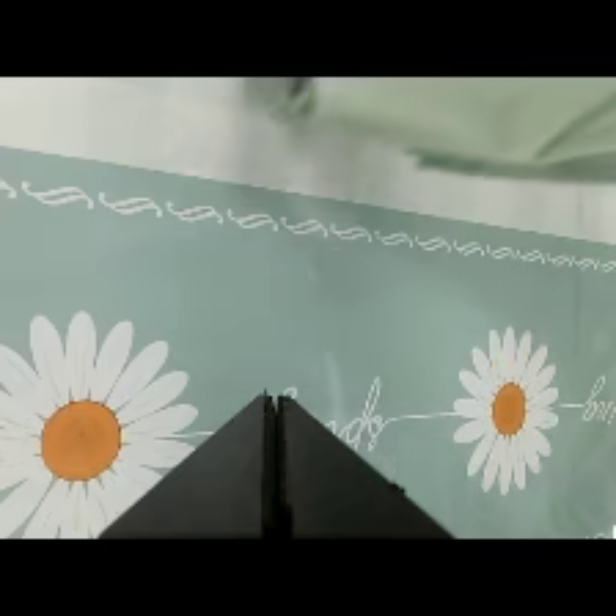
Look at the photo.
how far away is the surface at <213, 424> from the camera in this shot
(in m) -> Approximately 0.347 meters.
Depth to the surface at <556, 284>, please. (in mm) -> Approximately 513 millimeters.
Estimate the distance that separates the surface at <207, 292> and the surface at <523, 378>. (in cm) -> Approximately 26.9 centimeters.
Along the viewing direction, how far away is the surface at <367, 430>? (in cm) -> Approximately 40.7 centimeters.
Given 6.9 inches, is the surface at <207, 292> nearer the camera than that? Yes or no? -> No.
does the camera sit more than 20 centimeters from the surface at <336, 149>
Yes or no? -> Yes.
